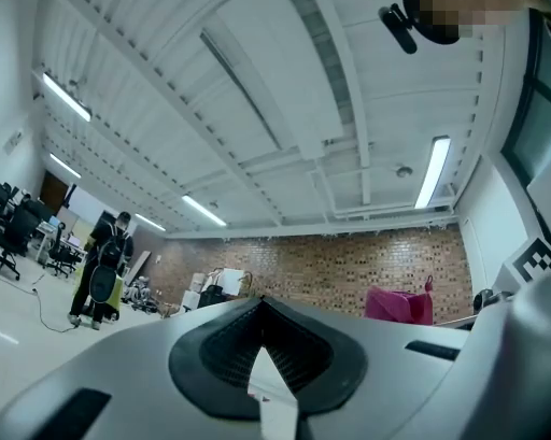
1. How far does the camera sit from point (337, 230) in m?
3.05 meters
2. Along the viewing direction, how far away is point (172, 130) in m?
1.97 meters
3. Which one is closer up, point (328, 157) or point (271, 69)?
point (271, 69)
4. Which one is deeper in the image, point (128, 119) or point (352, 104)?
point (128, 119)
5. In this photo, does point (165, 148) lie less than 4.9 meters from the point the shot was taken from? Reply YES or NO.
YES
